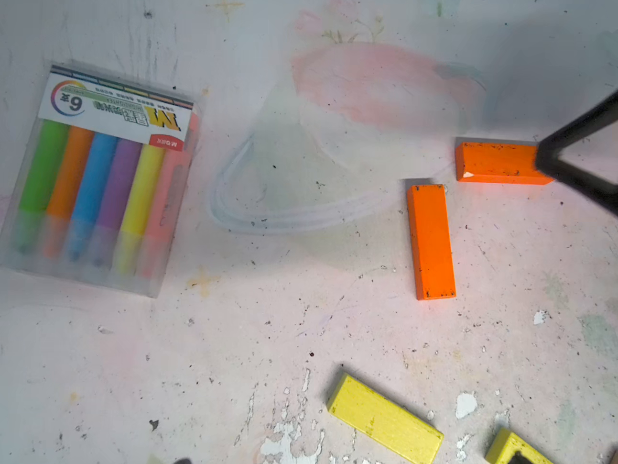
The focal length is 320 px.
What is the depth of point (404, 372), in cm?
26.2
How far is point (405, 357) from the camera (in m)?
0.263
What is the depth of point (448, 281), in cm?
26.0
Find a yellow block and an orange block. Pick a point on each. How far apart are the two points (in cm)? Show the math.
Yellow block: pixel (358, 406), depth ≈ 24.1 cm
Orange block: pixel (434, 277), depth ≈ 25.8 cm
Gap across the image ≈ 11.0 cm
Depth gap = 25.8 − 24.1 = 1.7 cm
Straight-line distance = √(gap across the image² + depth gap²) = √(11.0² + 1.7²) = 11.1 cm
